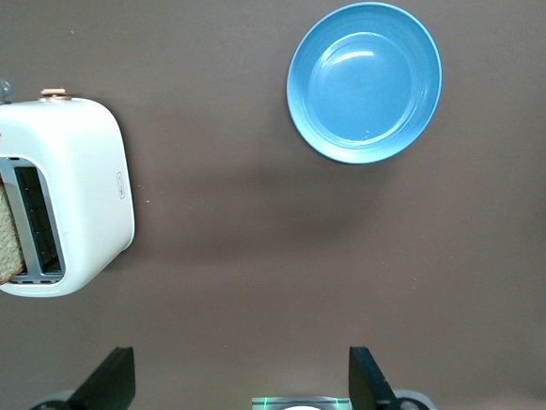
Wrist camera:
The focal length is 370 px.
Along the optical axis, the spot at pixel column 260, row 380 is offset behind the spot at pixel column 484, row 2 by 190 millimetres.
Along the optical axis, the spot at pixel column 427, row 398 is offset behind the spot at pixel column 140, row 34 by 175 millimetres.
A string stretched from the spot at pixel column 260, row 380 to the spot at pixel column 443, row 127 would measure 523 millimetres.
From the viewpoint of this photo, the spot at pixel column 439, row 151 is 524 millimetres away.
The spot at pixel column 443, row 127 is at a depth of 513 millimetres.
The spot at pixel column 541, row 164 is at a depth of 526 millimetres.
